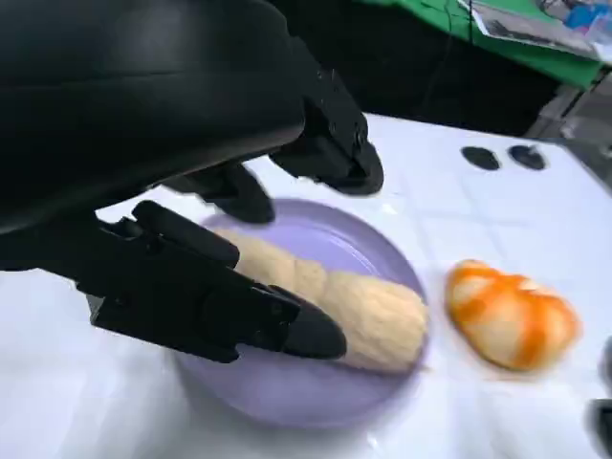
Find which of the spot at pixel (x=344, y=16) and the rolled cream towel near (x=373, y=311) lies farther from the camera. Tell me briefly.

The spot at pixel (x=344, y=16) lies farther out.

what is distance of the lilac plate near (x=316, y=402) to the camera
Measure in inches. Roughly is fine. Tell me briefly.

The camera is 9 inches from the lilac plate near (x=316, y=402).

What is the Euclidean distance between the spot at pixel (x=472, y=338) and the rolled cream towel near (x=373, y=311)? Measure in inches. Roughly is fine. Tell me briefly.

4 inches or so.

